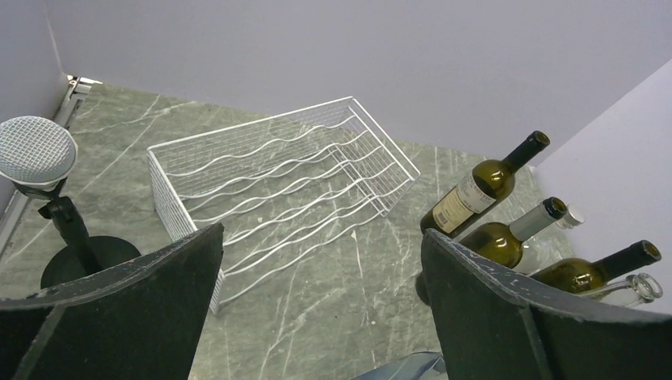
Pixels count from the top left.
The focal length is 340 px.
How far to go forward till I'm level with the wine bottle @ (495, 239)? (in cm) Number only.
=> 17.3
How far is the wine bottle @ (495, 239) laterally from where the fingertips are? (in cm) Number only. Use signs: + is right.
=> +23.0
